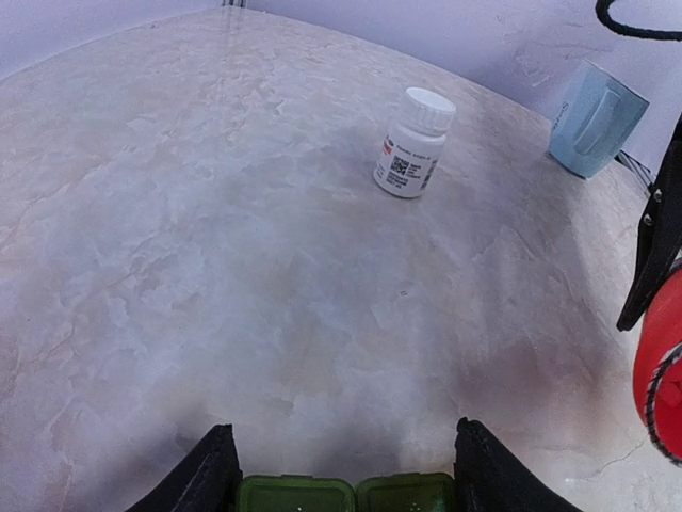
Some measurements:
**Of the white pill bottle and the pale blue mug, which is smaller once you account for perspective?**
the white pill bottle

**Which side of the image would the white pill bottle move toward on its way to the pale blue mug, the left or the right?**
right

